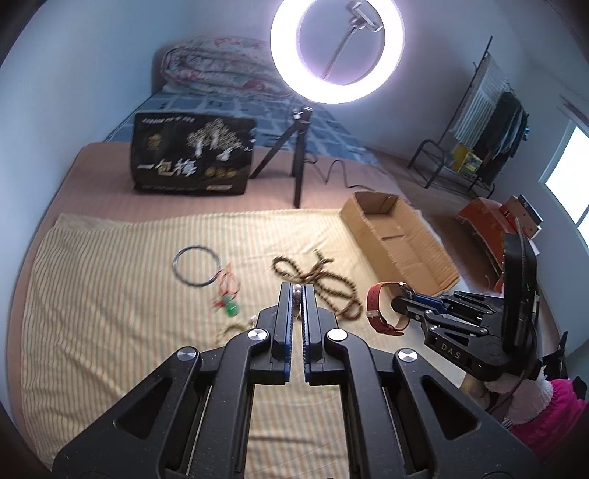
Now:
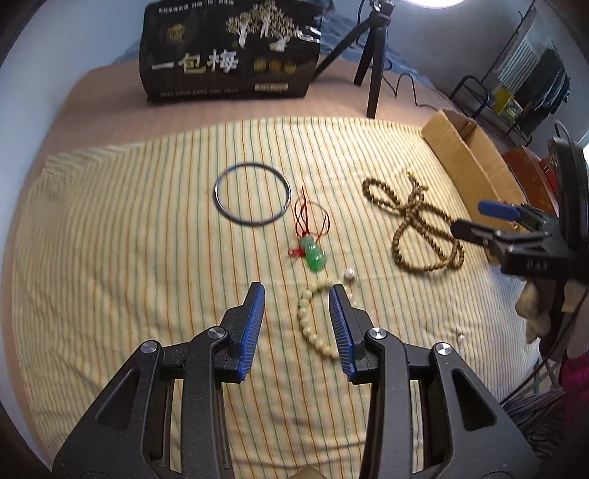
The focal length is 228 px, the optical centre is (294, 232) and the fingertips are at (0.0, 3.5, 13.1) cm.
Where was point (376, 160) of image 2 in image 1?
[289, 242]
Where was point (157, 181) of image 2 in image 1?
[139, 252]
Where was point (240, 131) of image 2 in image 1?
[194, 223]
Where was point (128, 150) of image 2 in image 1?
[121, 227]
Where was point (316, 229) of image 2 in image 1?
[233, 290]
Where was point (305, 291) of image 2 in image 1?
[222, 327]
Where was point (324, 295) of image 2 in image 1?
[235, 330]
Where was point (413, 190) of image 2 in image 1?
[317, 262]
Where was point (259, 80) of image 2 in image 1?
[210, 183]
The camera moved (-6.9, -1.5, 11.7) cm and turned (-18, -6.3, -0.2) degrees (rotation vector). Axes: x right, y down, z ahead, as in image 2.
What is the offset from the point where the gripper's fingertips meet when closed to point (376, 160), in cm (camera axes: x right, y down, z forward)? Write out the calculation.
In image 1: (289, 242)
Lens distortion: too large to triangulate
Estimated depth ≈ 26.1 cm
Right of the camera ≈ 10.2 cm
Down from the camera ≈ -9.0 cm
From the fingertips = (right, down, depth) − fingertips = (10.2, -9.0, 26.1) − (0.0, 3.5, 13.1) = (10.2, -12.5, 13.0) cm
If I closed now, would that point be between the fingertips? no
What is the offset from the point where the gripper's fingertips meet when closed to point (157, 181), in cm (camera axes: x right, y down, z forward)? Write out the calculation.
In image 1: (139, 252)
Lens distortion: too large to triangulate
Estimated depth ≈ 18.5 cm
Right of the camera ≈ -13.2 cm
Down from the camera ≈ -4.9 cm
From the fingertips = (right, down, depth) − fingertips = (-13.2, -4.9, 18.5) − (0.0, 3.5, 13.1) = (-13.2, -8.4, 5.4) cm
If I closed now, would that point be between the fingertips? no
